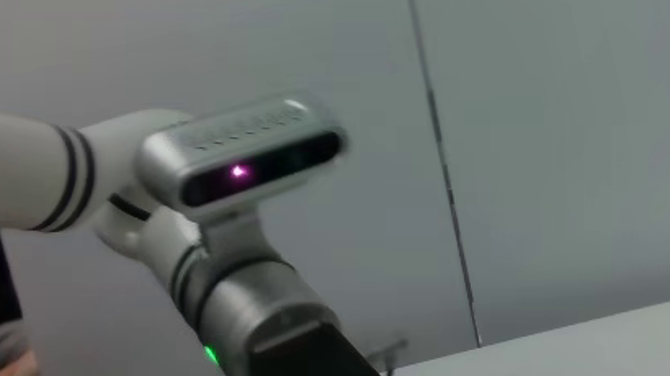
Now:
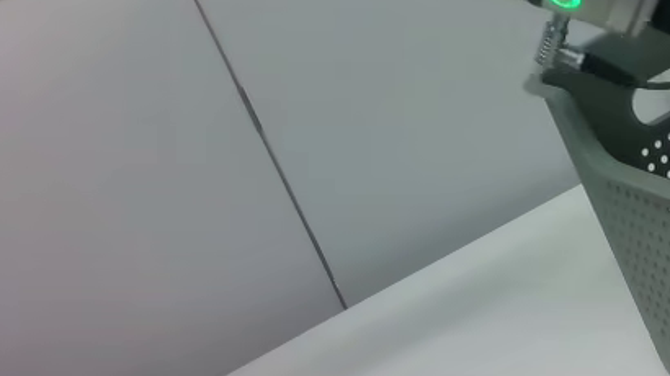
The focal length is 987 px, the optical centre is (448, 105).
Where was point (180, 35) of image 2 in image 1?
[382, 27]
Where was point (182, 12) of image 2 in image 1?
[389, 4]
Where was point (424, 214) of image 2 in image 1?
[584, 270]
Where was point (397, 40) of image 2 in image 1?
[601, 80]
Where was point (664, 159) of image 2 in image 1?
out of view
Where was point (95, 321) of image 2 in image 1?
hidden
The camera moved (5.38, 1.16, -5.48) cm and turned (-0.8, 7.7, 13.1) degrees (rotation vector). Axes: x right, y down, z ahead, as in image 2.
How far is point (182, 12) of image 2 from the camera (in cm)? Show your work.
Match in image 1: (389, 4)
Lens distortion: small
Without the rotation = (389, 4) rotated by (0.8, -7.7, -13.1) degrees = (231, 20)
Parallax in x = 231 - 182 = 49 px
Pixels from centre = 231 - 448 = -217 px
Depth = (focal length × move right - pixels from centre × move ahead) / parallax = (987 × 5.38 - (-217) × (-5.48)) / 49 = (5310.06 - 1189.16) / 49 = 4120.9 / 49 = 84.1 cm
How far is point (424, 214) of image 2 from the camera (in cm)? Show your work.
Match in image 1: (584, 270)
Lens distortion: small
Without the rotation = (584, 270) rotated by (0.8, -7.7, -13.1) degrees = (483, 234)
Parallax in x = 483 - 424 = 59 px
Pixels from centre = 483 - 448 = 35 px
Depth = (focal length × move right - pixels from centre × move ahead) / parallax = (987 × 5.38 - 35 × (-5.48)) / 59 = (5310.06 - (-191.8)) / 59 = 5501.86 / 59 = 93.3 cm
